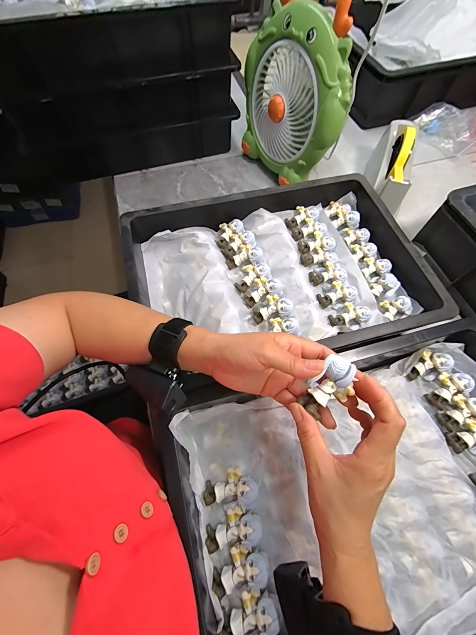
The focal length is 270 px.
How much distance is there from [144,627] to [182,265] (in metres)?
0.41

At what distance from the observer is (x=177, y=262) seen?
461mm

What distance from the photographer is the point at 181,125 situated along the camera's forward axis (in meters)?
0.57

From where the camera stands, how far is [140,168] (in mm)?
653

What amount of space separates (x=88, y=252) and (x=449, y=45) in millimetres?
2258

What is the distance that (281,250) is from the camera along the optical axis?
0.45 metres

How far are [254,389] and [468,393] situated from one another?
1.022 feet

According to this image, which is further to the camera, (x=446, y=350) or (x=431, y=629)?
(x=446, y=350)

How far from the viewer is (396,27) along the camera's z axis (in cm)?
73.8

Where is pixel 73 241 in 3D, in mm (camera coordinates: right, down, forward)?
(-1314, -607, 2128)

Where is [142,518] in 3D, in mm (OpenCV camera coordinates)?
(-79, 167, 221)

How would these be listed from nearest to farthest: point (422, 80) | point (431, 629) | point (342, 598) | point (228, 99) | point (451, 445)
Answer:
point (342, 598), point (431, 629), point (451, 445), point (228, 99), point (422, 80)

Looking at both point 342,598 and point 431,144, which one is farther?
point 431,144

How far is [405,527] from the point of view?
1.046 feet

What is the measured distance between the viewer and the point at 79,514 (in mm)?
190

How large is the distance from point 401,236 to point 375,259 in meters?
0.05

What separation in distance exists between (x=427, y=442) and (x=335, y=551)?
22.3 cm

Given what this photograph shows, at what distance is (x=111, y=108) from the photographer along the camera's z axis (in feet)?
1.76

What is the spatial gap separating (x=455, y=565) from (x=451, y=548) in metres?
0.01

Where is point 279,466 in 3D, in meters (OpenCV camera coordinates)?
(0.053, 0.192, 0.342)

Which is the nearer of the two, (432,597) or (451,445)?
(432,597)

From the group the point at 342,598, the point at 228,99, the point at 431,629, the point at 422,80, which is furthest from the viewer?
the point at 422,80

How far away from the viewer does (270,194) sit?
1.516 feet
